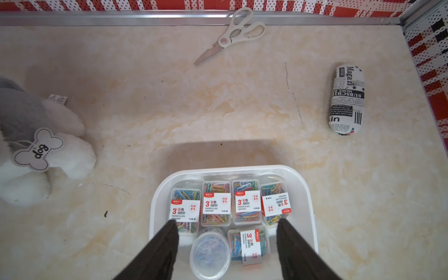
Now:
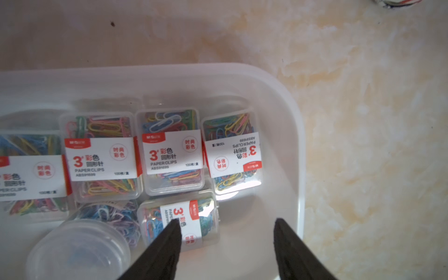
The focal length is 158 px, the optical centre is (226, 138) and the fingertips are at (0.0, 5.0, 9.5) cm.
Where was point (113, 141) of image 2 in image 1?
[223, 194]
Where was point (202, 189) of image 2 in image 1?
[260, 224]
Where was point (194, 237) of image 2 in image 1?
[256, 254]
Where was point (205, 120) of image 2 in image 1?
[261, 186]
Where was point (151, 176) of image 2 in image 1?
[236, 214]
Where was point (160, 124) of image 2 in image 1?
[241, 187]
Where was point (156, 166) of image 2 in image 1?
[240, 208]
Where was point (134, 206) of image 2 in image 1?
[225, 232]
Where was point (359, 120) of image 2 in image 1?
[343, 188]
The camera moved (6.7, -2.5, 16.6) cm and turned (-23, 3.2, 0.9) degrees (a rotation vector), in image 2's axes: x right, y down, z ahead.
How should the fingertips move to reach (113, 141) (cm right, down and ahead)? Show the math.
Match in image 1: (223, 194)
Lens distortion: small
Without the rotation = (223, 194) rotated by (23, -3.2, -0.9) degrees = (215, 129)
Parallax in x = 215 - 113 = 102 px
Pixels from centre = 215 - 226 = -11 px
Depth = (focal length * move right - pixels from centre * move ahead) / parallax = (158 * 6.7 - (-11) * 16.6) / 102 = (1058.6 - (-182.6)) / 102 = 1241.2 / 102 = 12.2 cm
Right of the camera = (x - centre x) * depth / focal length = (113 - 226) * 12.2 / 158 = -8.7 cm
Down from the camera = (y - centre y) * depth / focal length = (141 - 138) * 12.2 / 158 = 0.2 cm
From the fingertips = (right, down, depth) - fingertips = (-8.7, 0.2, 12.2) - (0.0, 5.0, 9.5) = (-8.7, -4.8, 2.7) cm
If I closed now, would that point be between the fingertips? no
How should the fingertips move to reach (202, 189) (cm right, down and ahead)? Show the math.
Match in image 1: (260, 224)
Lens distortion: small
Without the rotation = (260, 224) rotated by (23, -3.2, -0.9) degrees = (248, 153)
Parallax in x = 248 - 202 = 46 px
Pixels from centre = 248 - 226 = 22 px
Depth = (focal length * move right - pixels from centre * move ahead) / parallax = (158 * 6.7 - 22 * 16.6) / 46 = (1058.6 - 365.2) / 46 = 693.4 / 46 = 15.1 cm
Right of the camera ~ -2.2 cm
Down from the camera ~ 4.6 cm
From the fingertips = (right, down, depth) - fingertips = (-2.2, 4.6, 15.1) - (0.0, 5.0, 9.5) = (-2.2, -0.4, 5.6) cm
If I closed now, would that point be between the fingertips? no
